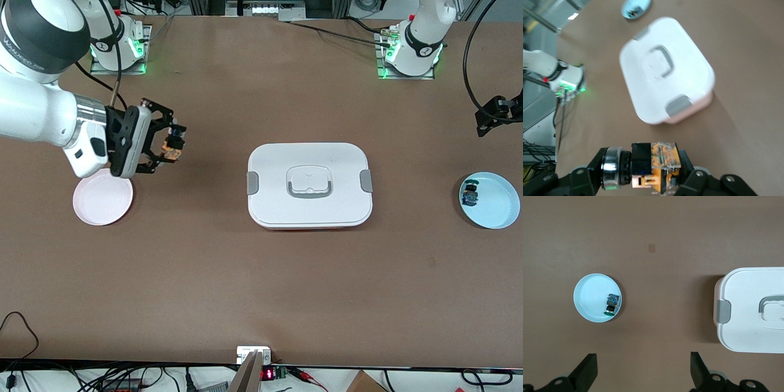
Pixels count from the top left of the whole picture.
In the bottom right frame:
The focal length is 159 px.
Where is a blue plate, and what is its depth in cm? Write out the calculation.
Location: (598, 298)
Endpoints: (597, 273), (597, 322)
Apparent size = 322 - 273 = 49 px
Actual size ≈ 18.5 cm
Depth = focal length · actual size / apparent size = 159 · 18.5 / 49 = 60.0 cm
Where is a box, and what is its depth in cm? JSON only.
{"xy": [751, 310], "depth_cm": 42.5}
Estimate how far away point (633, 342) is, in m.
0.623
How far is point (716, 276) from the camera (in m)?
0.570
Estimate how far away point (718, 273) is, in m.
0.568
